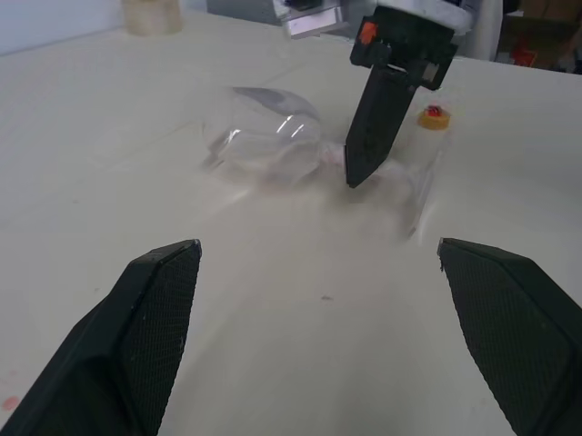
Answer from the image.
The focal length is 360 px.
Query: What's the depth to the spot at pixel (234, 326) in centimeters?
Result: 18.8 cm
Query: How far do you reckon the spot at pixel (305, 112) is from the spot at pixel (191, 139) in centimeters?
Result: 11.9 cm
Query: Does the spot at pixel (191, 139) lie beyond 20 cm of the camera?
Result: yes
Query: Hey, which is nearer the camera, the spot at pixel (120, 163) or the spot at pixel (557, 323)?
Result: the spot at pixel (557, 323)
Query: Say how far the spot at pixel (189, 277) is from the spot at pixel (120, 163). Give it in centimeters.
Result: 25.3 cm
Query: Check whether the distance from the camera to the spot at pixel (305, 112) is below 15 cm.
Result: no
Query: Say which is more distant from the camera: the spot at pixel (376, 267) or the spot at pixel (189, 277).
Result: the spot at pixel (376, 267)
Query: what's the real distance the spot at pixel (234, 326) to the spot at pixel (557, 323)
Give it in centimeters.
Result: 15.3 cm
